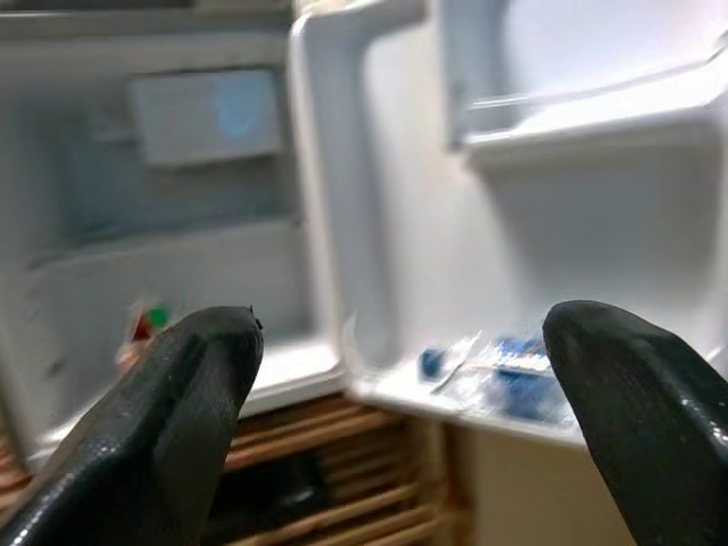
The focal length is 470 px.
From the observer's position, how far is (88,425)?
60 millimetres

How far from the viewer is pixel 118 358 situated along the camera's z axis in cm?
62.1

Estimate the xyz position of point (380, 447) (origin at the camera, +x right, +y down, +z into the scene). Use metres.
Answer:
(0.019, 0.277, 0.733)

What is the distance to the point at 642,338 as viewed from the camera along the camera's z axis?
0.074 metres

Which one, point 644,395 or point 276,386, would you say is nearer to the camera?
point 644,395

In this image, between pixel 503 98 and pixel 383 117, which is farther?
pixel 383 117

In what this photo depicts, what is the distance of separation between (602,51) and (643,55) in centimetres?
2.6

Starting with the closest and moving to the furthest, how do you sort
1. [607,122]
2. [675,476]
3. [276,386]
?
[675,476] → [607,122] → [276,386]

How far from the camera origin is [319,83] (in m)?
0.395

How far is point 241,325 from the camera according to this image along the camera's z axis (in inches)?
3.46

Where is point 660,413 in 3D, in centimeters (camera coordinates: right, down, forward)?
(4.2, 2.0, 6.6)

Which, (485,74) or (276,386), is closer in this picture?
(485,74)

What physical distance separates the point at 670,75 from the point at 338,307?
305 millimetres

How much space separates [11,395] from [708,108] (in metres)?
0.631

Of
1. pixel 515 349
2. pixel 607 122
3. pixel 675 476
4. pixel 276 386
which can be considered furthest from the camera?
pixel 276 386

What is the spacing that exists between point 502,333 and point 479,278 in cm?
5.3

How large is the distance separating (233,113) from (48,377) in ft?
1.262

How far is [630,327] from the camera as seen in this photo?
7.8cm

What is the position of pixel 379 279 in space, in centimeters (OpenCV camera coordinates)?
(1.1, 0.6, 45.6)

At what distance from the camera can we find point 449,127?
349 mm

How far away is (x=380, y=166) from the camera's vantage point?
0.439 meters

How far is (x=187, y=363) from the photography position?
0.229 feet

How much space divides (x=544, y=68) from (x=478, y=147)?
0.073 m
